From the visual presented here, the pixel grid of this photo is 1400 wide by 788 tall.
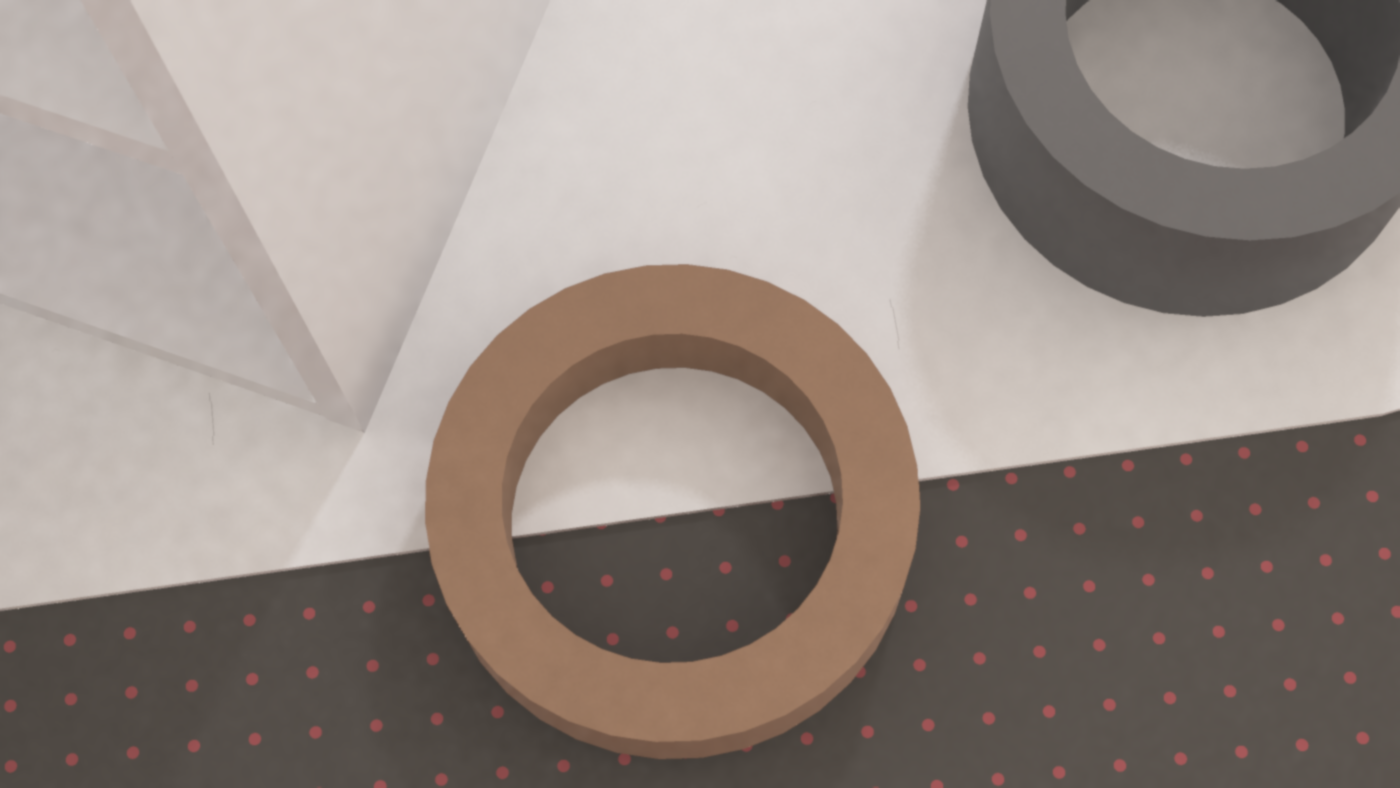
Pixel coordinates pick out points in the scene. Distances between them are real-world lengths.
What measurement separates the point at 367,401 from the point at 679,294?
0.254 ft

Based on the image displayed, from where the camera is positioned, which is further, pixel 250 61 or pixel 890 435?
pixel 890 435

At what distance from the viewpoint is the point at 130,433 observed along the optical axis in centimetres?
50.8

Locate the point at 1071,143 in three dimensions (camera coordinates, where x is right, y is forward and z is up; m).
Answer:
(0.082, 0.476, 0.056)

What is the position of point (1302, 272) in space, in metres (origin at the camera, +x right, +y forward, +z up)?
(0.139, 0.495, 0.028)

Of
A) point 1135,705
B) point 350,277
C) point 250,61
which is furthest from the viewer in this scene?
point 1135,705

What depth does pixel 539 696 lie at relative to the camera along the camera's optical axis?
0.463 meters

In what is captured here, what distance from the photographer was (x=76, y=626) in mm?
496

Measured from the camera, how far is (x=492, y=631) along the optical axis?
46.8cm

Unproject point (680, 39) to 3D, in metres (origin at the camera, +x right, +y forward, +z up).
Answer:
(-0.005, 0.539, 0.089)

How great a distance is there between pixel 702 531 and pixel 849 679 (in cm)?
5.0

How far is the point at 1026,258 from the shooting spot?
51.9 cm

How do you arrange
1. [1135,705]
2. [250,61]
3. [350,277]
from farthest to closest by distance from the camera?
1. [1135,705]
2. [350,277]
3. [250,61]

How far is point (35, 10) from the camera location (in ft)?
1.234

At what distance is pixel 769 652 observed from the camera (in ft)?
1.527

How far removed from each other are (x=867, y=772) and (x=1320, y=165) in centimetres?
16.8

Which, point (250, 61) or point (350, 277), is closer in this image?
point (250, 61)

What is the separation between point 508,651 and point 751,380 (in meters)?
0.089

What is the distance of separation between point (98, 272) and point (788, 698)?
0.194 metres

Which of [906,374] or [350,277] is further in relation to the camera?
[906,374]

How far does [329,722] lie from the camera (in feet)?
1.602

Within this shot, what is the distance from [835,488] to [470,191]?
117mm

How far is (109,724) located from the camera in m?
0.489
